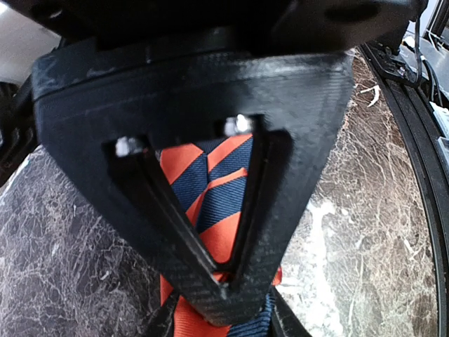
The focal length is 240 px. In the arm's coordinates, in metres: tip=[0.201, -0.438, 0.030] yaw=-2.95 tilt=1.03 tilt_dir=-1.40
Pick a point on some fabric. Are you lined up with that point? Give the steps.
Fabric: at (206, 172)
Where the gripper would land if lowered straight down: (224, 297)
Error right in the picture ≈ -0.009 m
Error up in the picture ≈ 0.076 m
Picture right, in the arm's axes = (cos(yaw), sin(yaw)) = (cos(-2.95), sin(-2.95)) = (-0.982, -0.190)
Picture up, in the arm's axes = (-sin(yaw), cos(yaw)) = (0.190, -0.982)
Move = error right × picture right + error up × picture up = -0.009 × (-0.982, -0.190) + 0.076 × (0.190, -0.982) = (0.023, -0.073) m
Goal = tip + move = (0.201, -0.438) + (0.023, -0.073) = (0.224, -0.511) m
Length of the move = √(0.023² + (-0.073)²) = 0.077 m
Lined up (within 0.02 m)? 0.077 ≥ 0.02, so no
